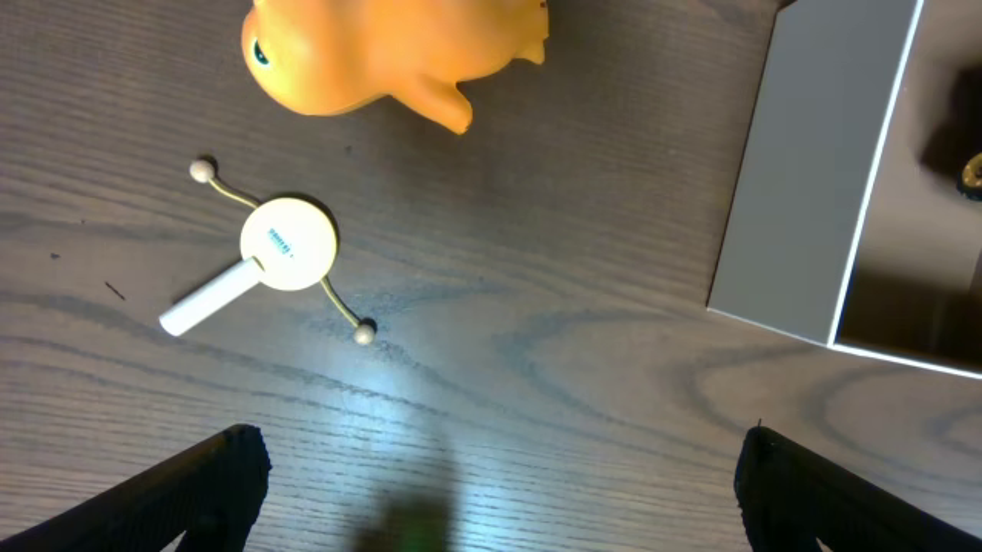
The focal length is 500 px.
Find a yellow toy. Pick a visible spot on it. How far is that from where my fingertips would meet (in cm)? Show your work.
Where the fingertips would meet: pixel (489, 452), depth ≈ 9.5 cm
Yellow toy: pixel (339, 52), depth ≈ 21.3 cm
Ahead = object depth - fingertip depth = 21.3 - 9.5 = 11.8 cm
Right of the fingertips ≈ -6.6 cm
Down from the fingertips ≈ -13.0 cm
Total distance = √(ahead² + right² + down²) = √(11.8² + (-6.6)² + (-13.0)²) = 18.8 cm
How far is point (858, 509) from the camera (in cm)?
6.4
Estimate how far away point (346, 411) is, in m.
0.292
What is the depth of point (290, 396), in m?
0.287
